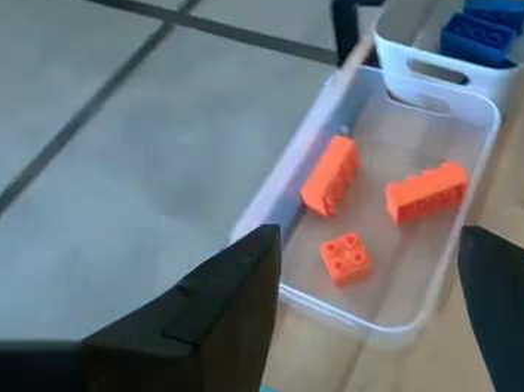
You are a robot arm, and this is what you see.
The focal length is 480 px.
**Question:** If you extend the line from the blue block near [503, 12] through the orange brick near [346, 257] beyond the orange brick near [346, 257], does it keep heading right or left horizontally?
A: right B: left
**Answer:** B

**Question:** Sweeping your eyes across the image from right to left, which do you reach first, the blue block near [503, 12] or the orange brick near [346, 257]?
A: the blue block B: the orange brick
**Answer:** A

